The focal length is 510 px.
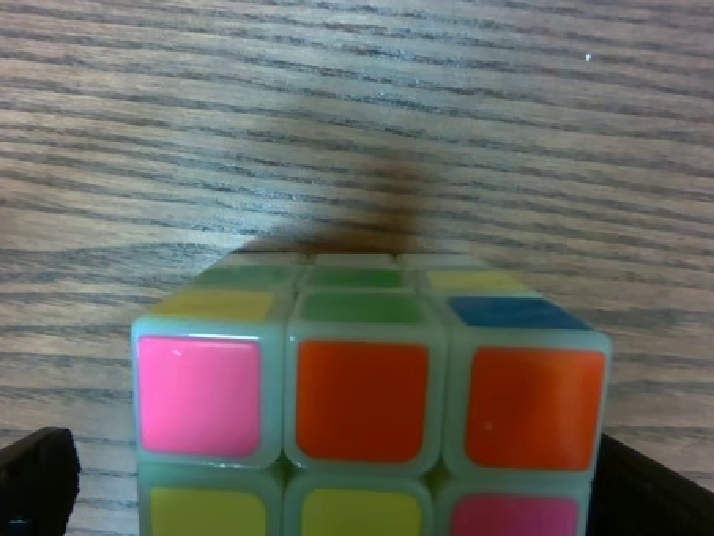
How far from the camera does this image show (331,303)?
69 millimetres

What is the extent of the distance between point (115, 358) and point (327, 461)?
0.077m

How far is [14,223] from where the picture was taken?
0.359 ft

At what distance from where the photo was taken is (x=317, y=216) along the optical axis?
0.366 feet

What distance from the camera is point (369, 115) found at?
0.355ft

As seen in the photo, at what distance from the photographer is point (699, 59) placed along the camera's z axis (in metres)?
0.109

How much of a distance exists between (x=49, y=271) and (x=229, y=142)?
0.052 m

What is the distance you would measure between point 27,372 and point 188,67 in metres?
0.081

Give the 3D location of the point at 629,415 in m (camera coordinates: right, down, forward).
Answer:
(0.062, 0.034, 0.121)

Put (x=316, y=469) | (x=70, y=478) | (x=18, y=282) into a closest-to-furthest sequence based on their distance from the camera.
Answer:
(x=316, y=469) < (x=70, y=478) < (x=18, y=282)

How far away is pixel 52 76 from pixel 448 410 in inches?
4.15

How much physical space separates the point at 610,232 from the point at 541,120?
2.8 centimetres

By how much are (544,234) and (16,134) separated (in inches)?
4.63

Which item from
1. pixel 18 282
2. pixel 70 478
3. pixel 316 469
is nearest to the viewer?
pixel 316 469

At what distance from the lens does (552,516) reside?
6.3 cm

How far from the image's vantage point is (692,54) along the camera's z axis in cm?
10.8

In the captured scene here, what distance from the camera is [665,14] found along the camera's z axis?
0.351 feet

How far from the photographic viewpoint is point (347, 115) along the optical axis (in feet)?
0.355

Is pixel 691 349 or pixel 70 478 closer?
pixel 70 478

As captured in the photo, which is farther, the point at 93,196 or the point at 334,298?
the point at 93,196

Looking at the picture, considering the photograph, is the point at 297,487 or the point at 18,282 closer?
the point at 297,487

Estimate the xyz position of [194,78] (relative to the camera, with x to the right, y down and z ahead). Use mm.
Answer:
(-35, -40, 106)

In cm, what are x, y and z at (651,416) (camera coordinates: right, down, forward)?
(6.7, 3.4, 12.2)
